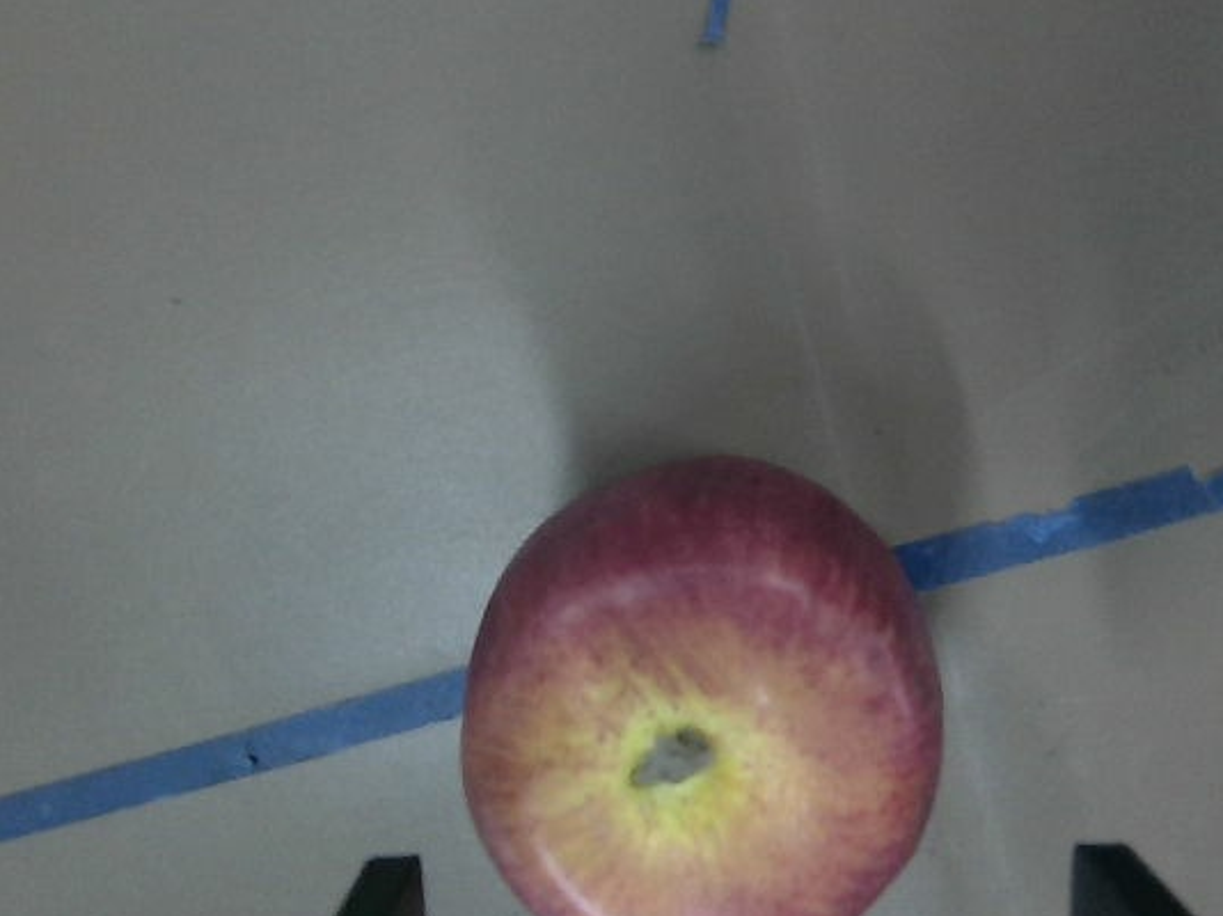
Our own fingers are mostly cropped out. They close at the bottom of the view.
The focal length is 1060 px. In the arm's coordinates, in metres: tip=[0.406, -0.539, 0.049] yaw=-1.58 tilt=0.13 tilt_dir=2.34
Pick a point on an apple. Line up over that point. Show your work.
Apple: at (699, 752)
Where the gripper would land: (742, 880)
Error right in the picture ≈ -0.005 m
Error up in the picture ≈ 0.028 m
Picture right, in the arm's axes = (cos(yaw), sin(yaw)) = (cos(-1.58), sin(-1.58)) = (-0.009, -1.000)
Picture up, in the arm's axes = (-sin(yaw), cos(yaw)) = (1.000, -0.009)
Move = error right * picture right + error up * picture up = -0.005 * (-0.009, -1.000) + 0.028 * (1.000, -0.009) = (0.028, 0.005) m
New position = tip + move = (0.406, -0.539) + (0.028, 0.005) = (0.434, -0.534) m
Distance to move = sqrt(0.028^2 + 0.005^2) = 0.028 m
Lined up before the move (within 0.02 m)? 0.028 >= 0.02, so no
